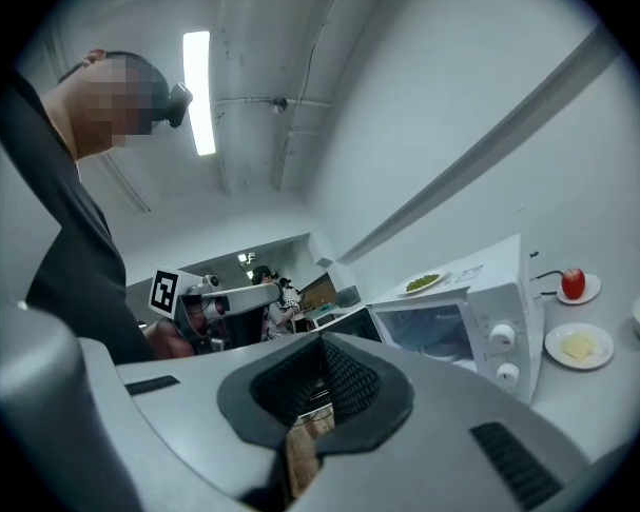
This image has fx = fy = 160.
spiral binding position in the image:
No spiral binding visible.
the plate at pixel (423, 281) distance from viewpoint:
0.4 meters.
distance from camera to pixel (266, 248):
2.7 meters.
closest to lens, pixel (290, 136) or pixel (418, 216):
Pixel (418, 216).
